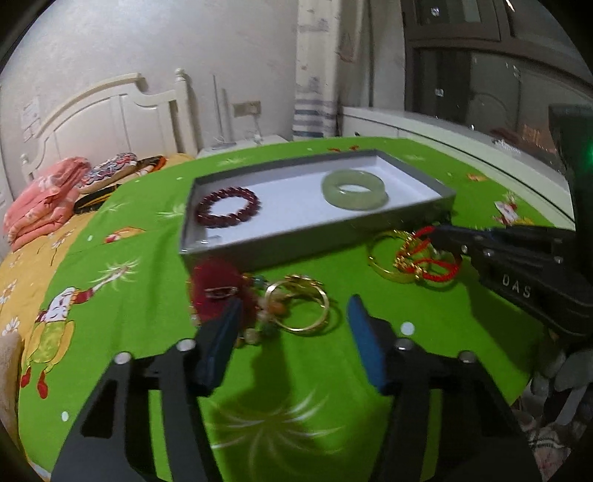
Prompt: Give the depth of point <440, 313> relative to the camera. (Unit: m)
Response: 0.138 m

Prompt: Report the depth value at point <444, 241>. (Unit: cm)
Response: 14.8 cm

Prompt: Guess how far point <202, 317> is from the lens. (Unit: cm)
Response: 13.0 cm

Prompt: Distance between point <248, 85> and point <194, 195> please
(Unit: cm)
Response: 128.4 cm

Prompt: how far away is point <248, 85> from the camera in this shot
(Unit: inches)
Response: 45.1 in

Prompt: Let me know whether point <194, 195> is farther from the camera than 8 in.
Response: yes

